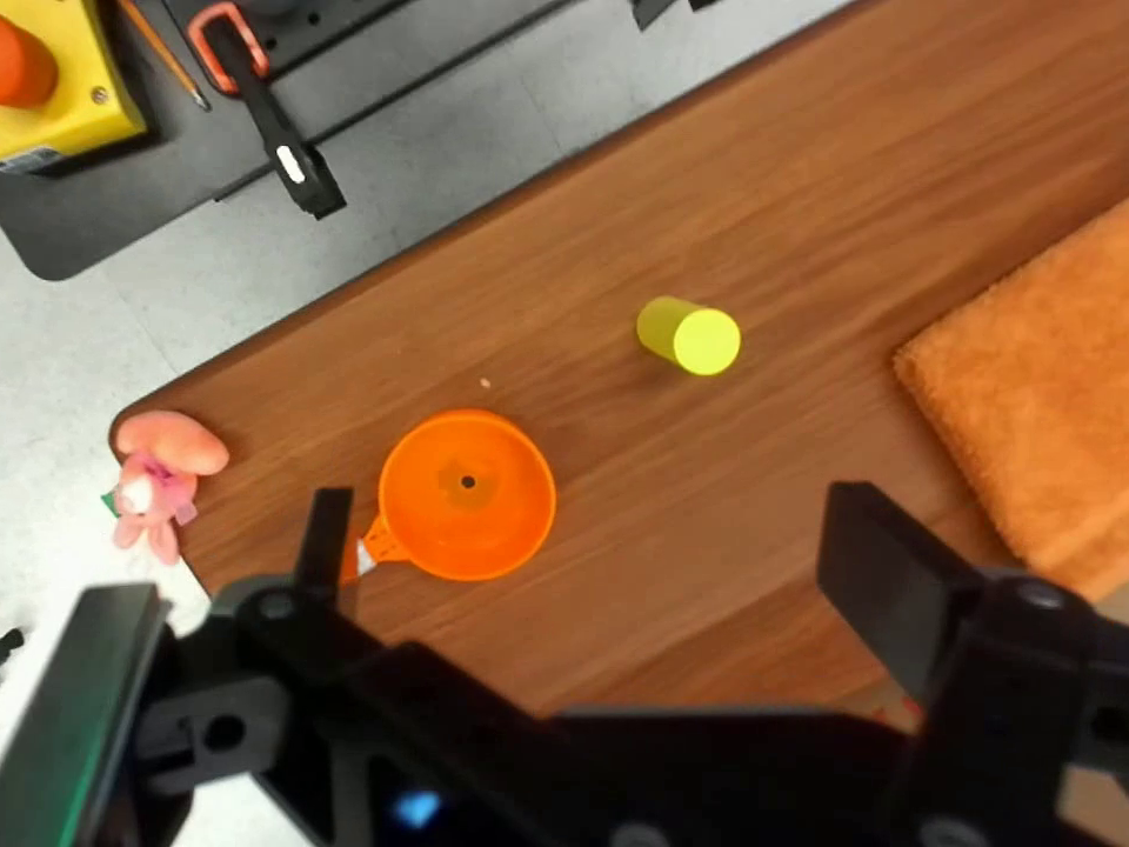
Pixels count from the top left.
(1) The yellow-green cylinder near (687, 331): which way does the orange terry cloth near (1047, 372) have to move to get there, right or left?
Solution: Left
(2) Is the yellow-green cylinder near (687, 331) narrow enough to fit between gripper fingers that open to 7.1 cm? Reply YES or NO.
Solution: YES
